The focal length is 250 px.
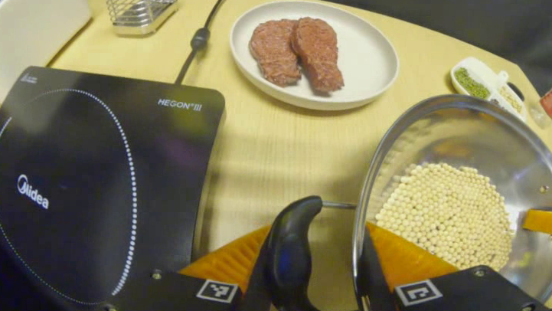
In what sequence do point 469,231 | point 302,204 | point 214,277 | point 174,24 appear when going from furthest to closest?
point 174,24
point 469,231
point 302,204
point 214,277

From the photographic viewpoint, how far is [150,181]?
159 mm

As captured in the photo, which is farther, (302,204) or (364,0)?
(364,0)

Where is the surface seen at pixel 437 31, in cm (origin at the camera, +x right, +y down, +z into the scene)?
(37.8, -32.6, 41.2)

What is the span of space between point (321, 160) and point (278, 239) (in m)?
0.127

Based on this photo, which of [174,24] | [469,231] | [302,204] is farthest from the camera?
[174,24]

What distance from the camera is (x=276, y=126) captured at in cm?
24.6

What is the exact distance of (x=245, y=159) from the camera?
0.736 feet

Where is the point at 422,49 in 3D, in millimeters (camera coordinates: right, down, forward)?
(273, -222, 359)

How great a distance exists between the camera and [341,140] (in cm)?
24.7

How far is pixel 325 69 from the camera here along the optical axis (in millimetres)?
250

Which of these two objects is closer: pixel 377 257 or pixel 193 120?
pixel 377 257

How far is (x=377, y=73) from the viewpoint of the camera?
0.286 m

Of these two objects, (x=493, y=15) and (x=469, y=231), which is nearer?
(x=469, y=231)

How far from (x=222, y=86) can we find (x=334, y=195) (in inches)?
7.14

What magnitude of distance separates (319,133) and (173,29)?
291mm

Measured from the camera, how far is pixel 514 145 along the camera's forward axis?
0.173m

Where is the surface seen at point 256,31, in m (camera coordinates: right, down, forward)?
(-0.032, -0.180, 0.282)

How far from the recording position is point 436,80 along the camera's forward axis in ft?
1.036

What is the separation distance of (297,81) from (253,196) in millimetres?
158

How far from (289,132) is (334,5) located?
346mm

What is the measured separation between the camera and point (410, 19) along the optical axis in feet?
1.317

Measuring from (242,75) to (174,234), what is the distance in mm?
214
